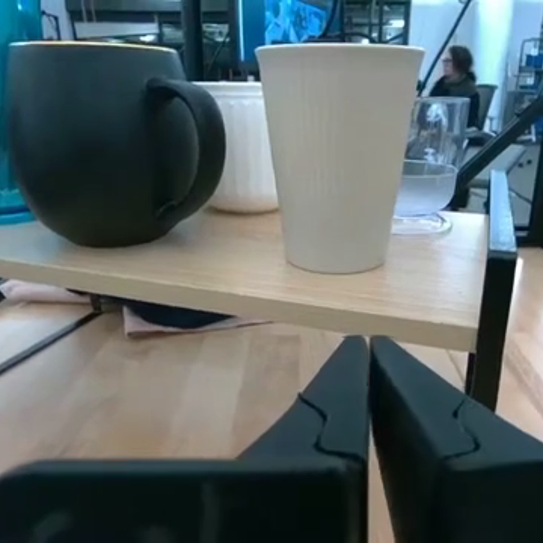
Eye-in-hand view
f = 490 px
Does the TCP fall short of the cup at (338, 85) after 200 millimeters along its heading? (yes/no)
no

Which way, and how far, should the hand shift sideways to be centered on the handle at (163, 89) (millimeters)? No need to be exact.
left 92 millimeters

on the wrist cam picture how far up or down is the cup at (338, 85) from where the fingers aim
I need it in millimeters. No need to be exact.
up 61 millimeters

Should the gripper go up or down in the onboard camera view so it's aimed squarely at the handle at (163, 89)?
up

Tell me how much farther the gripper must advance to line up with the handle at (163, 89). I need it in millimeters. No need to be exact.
about 167 millimeters

